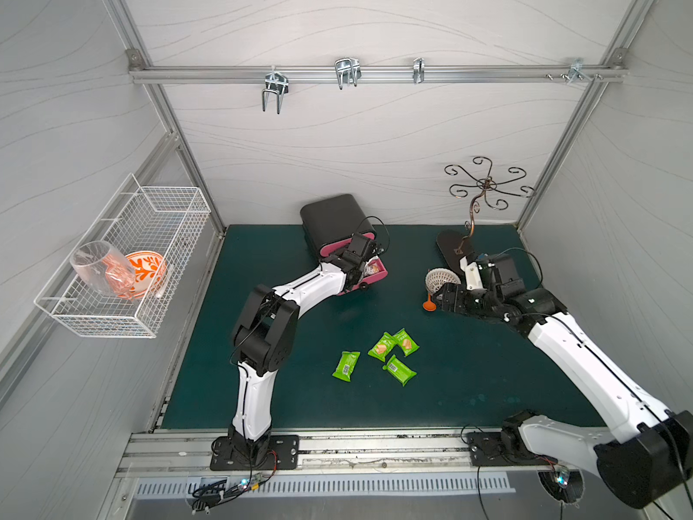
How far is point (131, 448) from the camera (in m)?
0.768
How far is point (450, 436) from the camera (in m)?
0.793
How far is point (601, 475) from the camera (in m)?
0.455
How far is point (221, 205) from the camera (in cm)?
119.2
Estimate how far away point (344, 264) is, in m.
0.728
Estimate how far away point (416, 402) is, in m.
0.830
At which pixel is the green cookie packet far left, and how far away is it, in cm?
(348, 361), 87.4 cm
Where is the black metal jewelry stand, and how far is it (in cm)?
(487, 184), 90.5 cm
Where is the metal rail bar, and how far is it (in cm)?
(547, 74), 80.6 cm
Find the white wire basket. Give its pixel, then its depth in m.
(140, 245), 0.758 m
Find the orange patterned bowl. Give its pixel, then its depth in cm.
(151, 269), 68.5 cm
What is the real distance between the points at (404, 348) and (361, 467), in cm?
31.2
